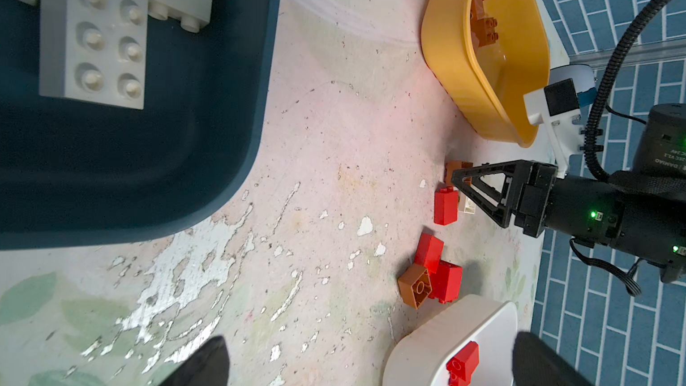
Calculate the end-effector-frame translation, excluding approach, that aligns the gripper with the dark teal plastic tub at (69, 173). (in cm) -> 14.9 cm to the left; 1.9 cm up.
Please estimate how far the dark teal plastic tub at (69, 173) lies ahead of the gripper tips along its pointing axis. (in cm) -> Roughly 6.9 cm.
